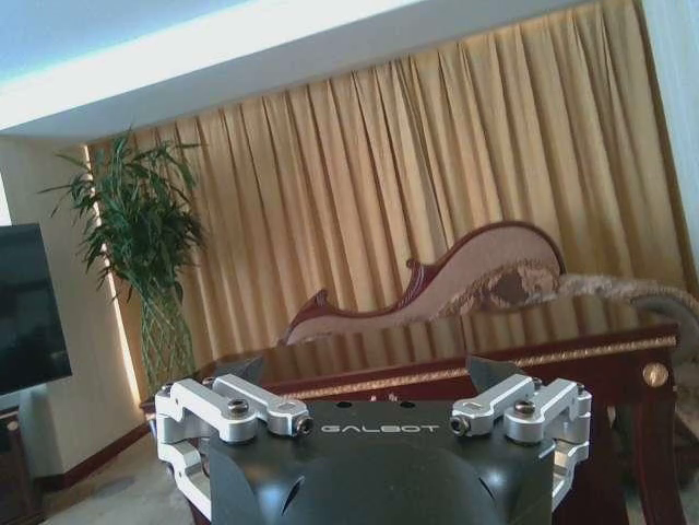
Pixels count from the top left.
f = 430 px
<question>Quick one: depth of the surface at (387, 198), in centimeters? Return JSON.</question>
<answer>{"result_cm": 300.5}</answer>
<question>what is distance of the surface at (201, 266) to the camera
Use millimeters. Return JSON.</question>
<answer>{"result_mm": 3291}</answer>
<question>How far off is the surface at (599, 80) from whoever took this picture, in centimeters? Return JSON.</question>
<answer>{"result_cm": 277.9}</answer>
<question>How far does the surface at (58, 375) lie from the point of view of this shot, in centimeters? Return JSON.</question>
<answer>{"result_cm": 250.5}</answer>
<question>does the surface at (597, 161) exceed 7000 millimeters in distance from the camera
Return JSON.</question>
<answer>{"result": false}</answer>
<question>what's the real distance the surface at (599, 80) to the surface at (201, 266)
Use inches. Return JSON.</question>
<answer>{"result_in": 120.8}</answer>
